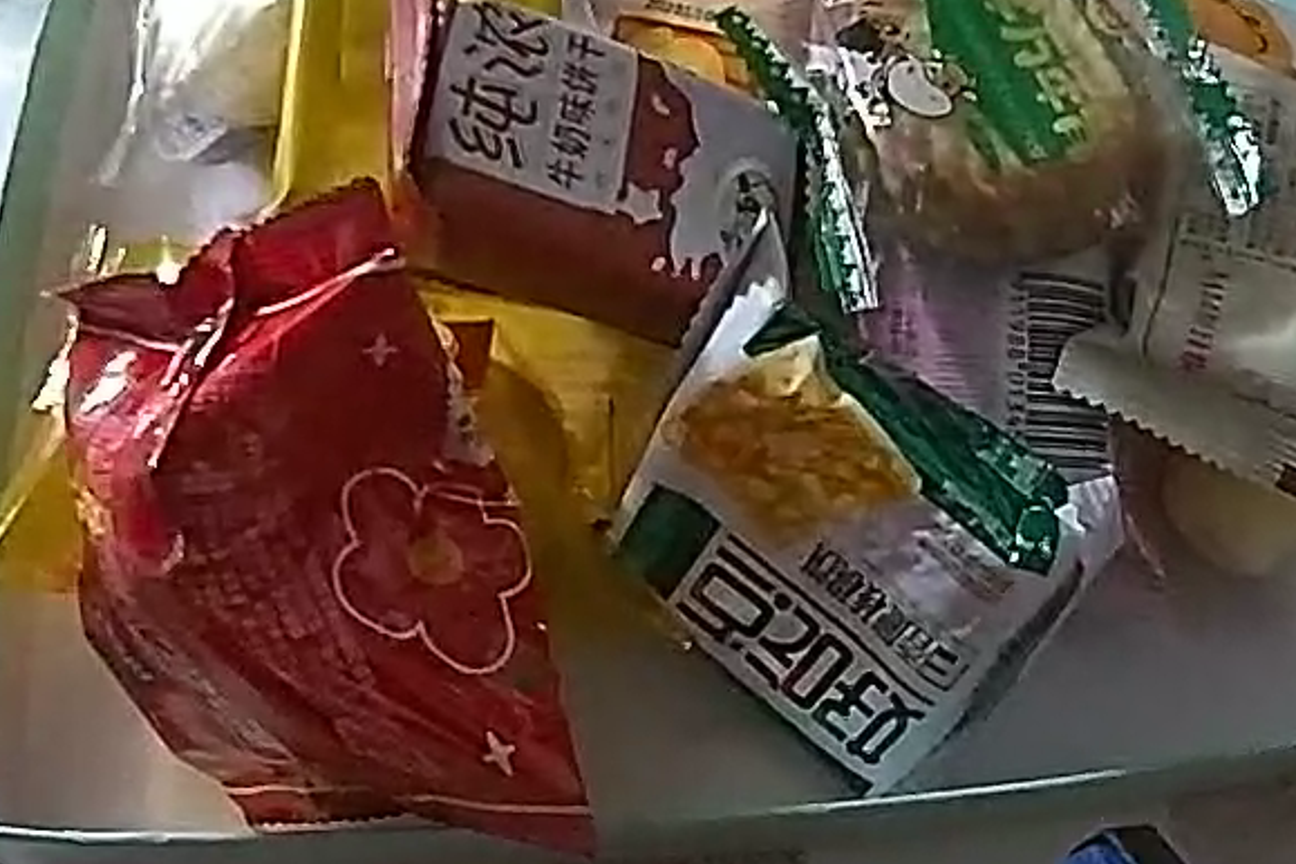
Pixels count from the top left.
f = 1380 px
Prompt: Nudging the round biscuit pack so it sits nearer the image's vertical centre line means moving it which way, left or right?
Response: left

Prompt: Pulling the round biscuit pack to centre it in the picture: is the trailing edge its left or right side?
Response: right

Prompt: Of two statements, 'the red flower-print bag located at (332, 551) is left of the centre' and 'the red flower-print bag located at (332, 551) is right of the centre', which is true, the second or the first?
Response: the first

